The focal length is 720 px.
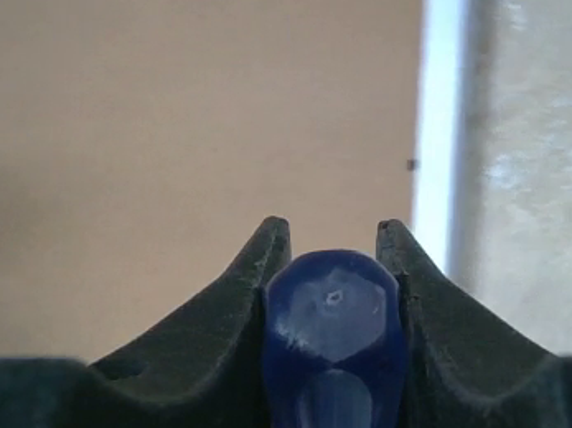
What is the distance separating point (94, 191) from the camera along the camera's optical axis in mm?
392

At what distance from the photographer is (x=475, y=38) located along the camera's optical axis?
0.267 m

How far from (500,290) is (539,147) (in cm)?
6.1

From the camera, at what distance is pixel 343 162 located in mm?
303

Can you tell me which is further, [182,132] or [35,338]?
[35,338]

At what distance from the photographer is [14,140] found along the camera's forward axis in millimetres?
421

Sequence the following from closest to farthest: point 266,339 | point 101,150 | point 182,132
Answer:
point 266,339
point 182,132
point 101,150

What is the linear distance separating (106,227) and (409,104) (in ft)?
0.620

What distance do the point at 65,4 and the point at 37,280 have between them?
16.2cm

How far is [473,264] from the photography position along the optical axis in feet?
0.946

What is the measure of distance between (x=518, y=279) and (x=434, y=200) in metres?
0.045

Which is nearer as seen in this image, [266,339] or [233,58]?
[266,339]

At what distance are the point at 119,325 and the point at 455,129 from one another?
8.73 inches

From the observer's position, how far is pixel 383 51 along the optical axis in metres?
0.284

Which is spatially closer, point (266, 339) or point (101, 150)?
point (266, 339)

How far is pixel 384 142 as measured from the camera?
11.49 inches

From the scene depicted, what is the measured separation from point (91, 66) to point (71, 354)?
169 millimetres

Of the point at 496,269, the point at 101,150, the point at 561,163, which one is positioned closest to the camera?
the point at 561,163

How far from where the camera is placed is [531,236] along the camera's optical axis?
0.893 ft

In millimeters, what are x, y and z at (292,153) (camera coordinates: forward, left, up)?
(317, -3, 27)

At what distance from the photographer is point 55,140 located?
40.2 centimetres

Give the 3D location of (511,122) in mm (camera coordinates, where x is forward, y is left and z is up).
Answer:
(266, -87, 35)

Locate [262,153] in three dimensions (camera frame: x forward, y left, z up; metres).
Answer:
(0.326, 0.010, 0.028)
